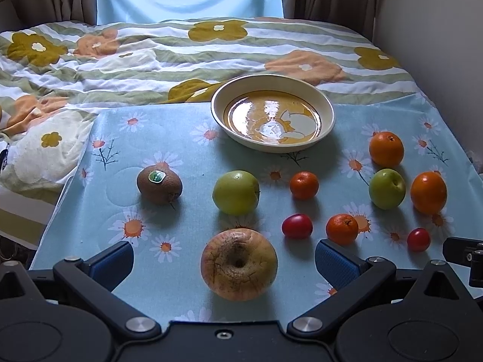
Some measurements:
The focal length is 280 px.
Printing this photo line by line beginning at the top, would the wrinkled yellow apple at (239, 265) start printing earlier than the kiwi at (160, 186)?
No.
To place a cup beside the green apple at (236, 192) on the side away from the kiwi at (160, 186), should it go left or right of the green apple at (236, 192) in the image?
Right.
For the wrinkled yellow apple at (239, 265) to have a smaller x coordinate than the kiwi at (160, 186), which way must the x-axis increase across the image: right or left?
Left.
